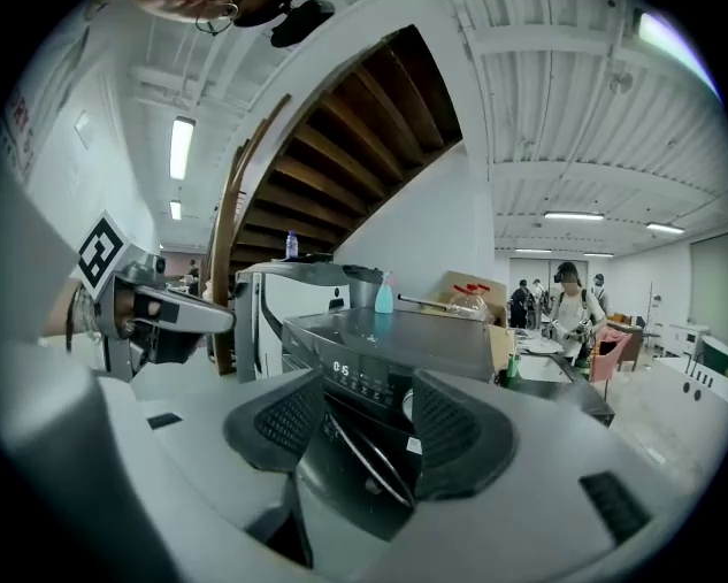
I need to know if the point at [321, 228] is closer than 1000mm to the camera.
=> no
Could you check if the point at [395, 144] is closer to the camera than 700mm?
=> no
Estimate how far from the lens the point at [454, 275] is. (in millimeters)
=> ~1506mm
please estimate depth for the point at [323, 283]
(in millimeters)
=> ~878mm
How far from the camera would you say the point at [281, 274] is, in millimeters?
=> ~797mm
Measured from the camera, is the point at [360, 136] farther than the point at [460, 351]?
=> yes
